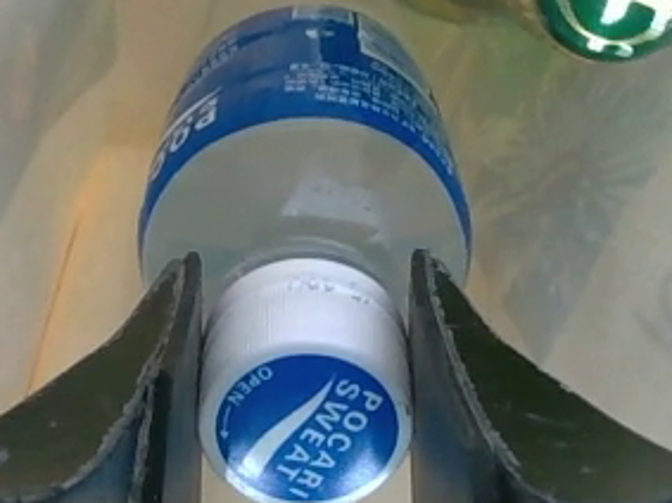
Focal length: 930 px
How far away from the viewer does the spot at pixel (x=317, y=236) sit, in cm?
14.8 cm
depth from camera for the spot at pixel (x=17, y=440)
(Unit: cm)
8.1 cm
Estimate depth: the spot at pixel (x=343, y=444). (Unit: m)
0.128 m
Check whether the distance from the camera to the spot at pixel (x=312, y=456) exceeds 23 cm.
no
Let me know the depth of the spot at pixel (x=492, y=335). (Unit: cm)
10.9 cm
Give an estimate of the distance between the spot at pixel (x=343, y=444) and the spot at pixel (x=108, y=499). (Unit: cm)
5.8 cm
